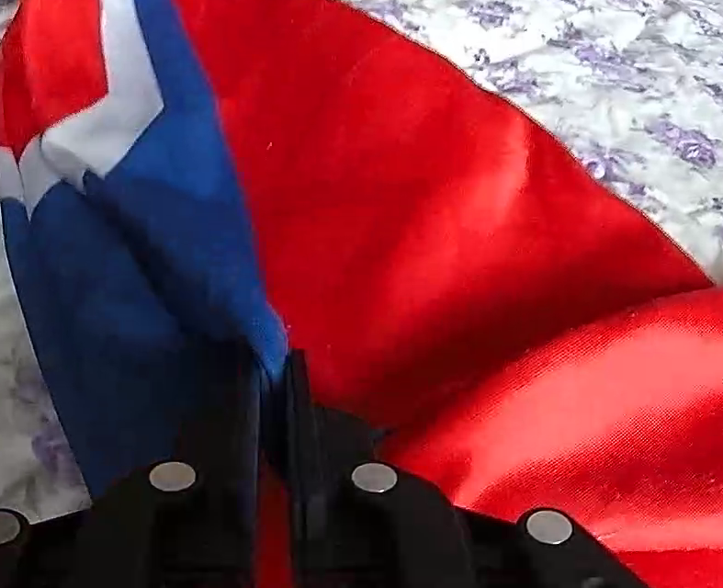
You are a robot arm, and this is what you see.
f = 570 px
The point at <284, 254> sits 152 mm from the camera.
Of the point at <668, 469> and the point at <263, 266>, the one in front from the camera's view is the point at <668, 469>.
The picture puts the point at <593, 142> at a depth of 237 mm.
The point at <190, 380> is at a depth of 117 mm.
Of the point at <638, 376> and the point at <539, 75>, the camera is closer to the point at <638, 376>.
